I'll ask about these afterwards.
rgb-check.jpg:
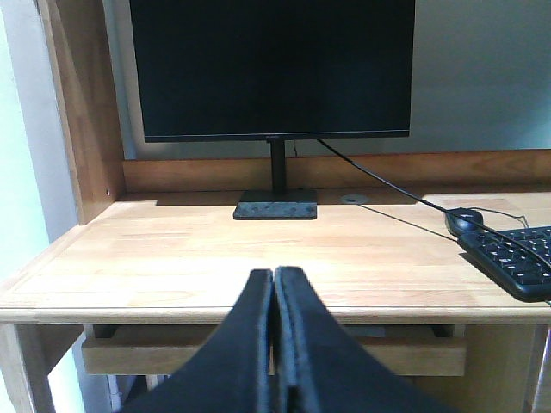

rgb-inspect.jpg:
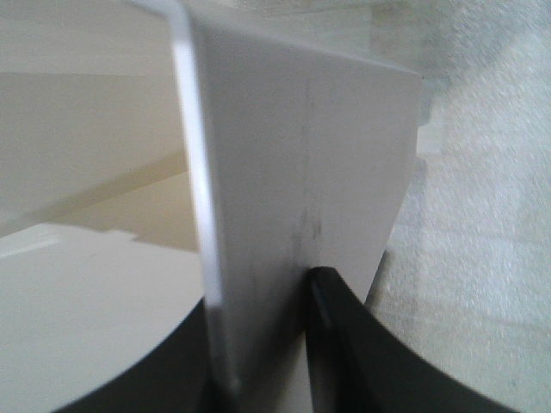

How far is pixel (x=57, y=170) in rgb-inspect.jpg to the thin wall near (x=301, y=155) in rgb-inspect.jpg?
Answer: 14.5 inches.
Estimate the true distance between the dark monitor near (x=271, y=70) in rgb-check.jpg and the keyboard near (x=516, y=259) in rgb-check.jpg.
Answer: 20.7 inches.
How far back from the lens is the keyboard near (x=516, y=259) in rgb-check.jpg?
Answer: 23.4 inches.
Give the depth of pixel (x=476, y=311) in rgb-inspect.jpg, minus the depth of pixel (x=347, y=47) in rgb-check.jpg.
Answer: -5.9 inches.
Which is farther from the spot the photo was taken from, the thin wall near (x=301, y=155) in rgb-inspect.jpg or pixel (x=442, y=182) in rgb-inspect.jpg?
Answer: Pixel (x=442, y=182) in rgb-inspect.jpg.
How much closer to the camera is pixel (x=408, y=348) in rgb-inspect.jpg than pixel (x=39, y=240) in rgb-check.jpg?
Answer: 30.8 inches.
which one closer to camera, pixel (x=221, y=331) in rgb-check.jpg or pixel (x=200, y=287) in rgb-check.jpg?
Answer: Pixel (x=221, y=331) in rgb-check.jpg.
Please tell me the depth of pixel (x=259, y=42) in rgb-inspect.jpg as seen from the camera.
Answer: 3.6 inches.
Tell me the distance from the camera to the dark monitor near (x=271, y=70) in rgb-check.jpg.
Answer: 32.3 inches.
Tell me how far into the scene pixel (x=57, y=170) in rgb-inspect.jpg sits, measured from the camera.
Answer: 16.2 inches.
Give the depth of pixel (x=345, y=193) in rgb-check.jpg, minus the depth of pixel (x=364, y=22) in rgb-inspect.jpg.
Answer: 11.1 inches.
